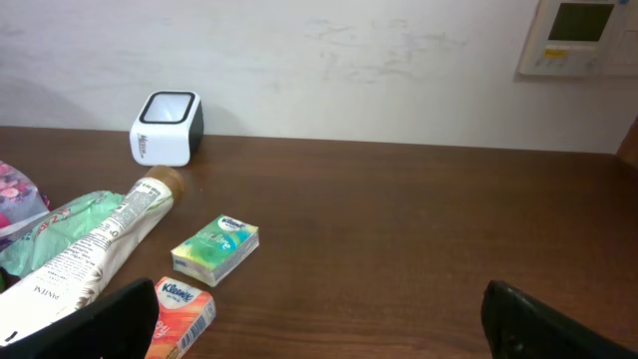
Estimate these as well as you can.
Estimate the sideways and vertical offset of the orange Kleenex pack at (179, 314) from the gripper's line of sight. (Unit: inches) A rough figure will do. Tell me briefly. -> Move 4 in to the left and 5 in down.
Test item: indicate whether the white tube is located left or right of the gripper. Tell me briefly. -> Left!
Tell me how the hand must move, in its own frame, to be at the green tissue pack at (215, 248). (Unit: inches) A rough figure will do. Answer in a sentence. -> Go 4 in to the left, 5 in down and 7 in forward.
